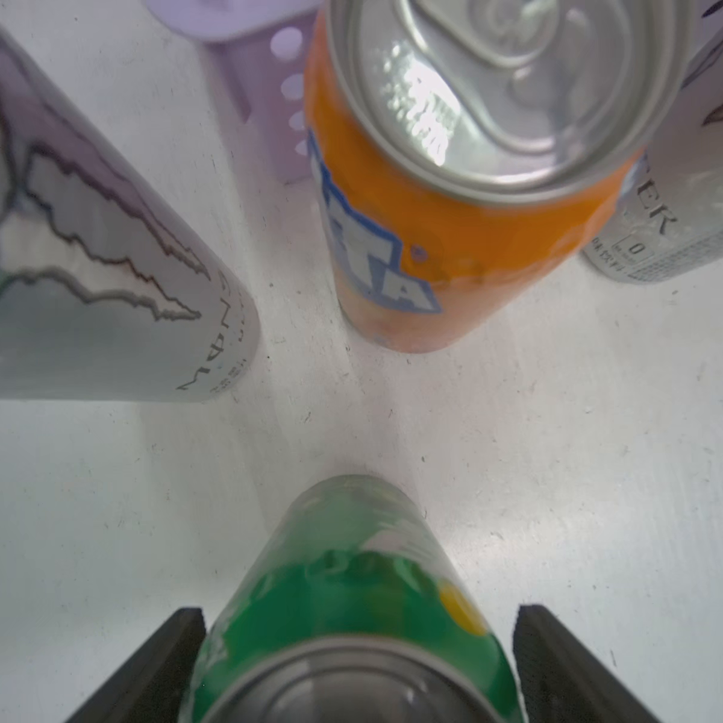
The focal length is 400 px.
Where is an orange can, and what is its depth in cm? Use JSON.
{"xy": [484, 114], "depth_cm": 6.1}
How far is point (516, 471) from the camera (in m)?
0.174
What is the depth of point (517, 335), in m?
0.175
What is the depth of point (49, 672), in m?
0.173
